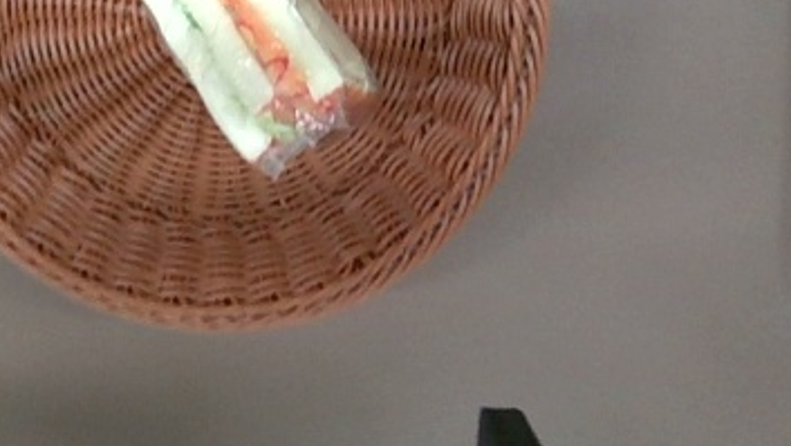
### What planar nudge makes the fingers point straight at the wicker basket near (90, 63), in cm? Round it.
8 cm to the left and 5 cm up in the tool frame.

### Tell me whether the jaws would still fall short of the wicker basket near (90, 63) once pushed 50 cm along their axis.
no

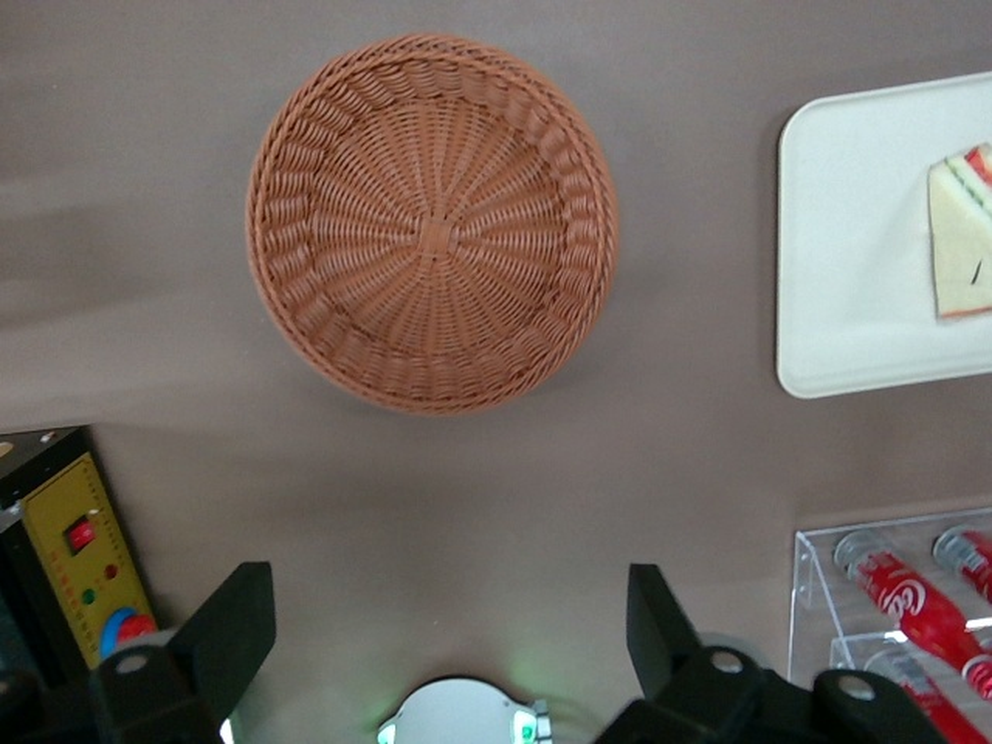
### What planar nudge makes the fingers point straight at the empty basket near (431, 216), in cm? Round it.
4 cm to the left and 13 cm up in the tool frame.

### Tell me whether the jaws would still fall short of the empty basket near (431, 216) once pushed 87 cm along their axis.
no

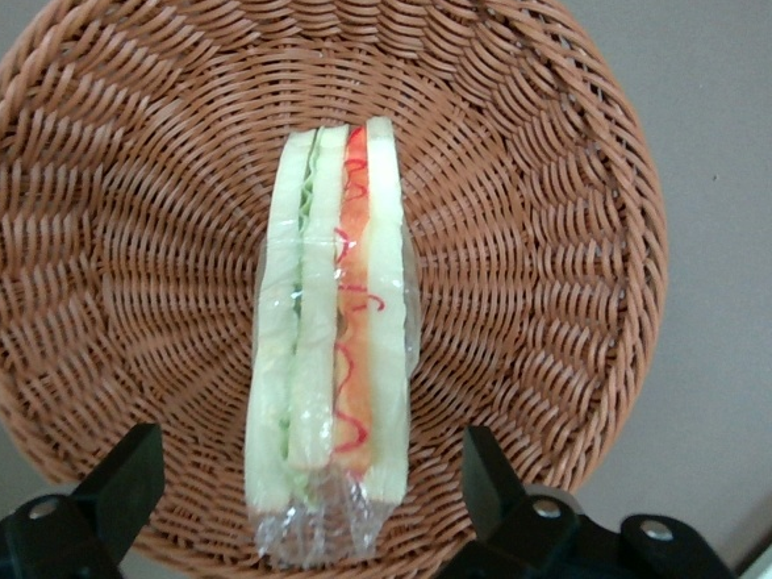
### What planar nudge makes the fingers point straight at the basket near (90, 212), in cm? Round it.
12 cm to the left and 7 cm up in the tool frame.

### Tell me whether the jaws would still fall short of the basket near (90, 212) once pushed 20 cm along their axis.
no

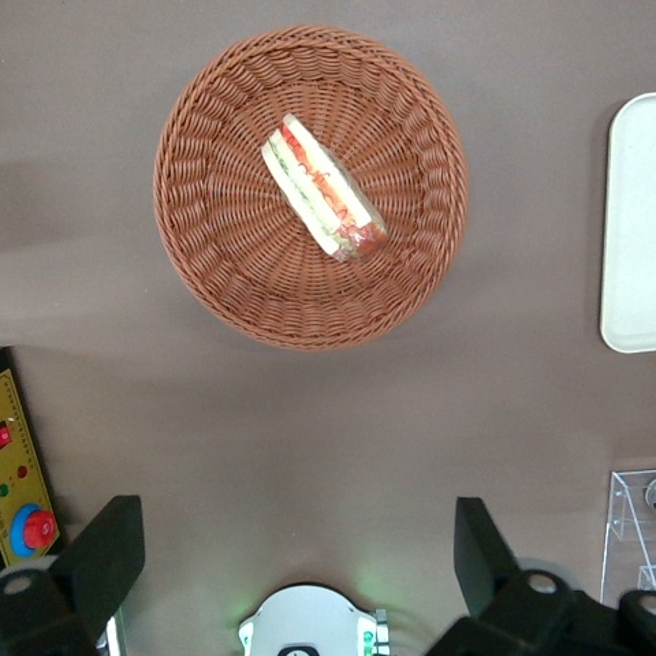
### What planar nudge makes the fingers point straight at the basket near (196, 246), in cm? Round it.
13 cm to the left and 8 cm up in the tool frame.

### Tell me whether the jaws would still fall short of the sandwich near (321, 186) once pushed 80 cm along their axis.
no

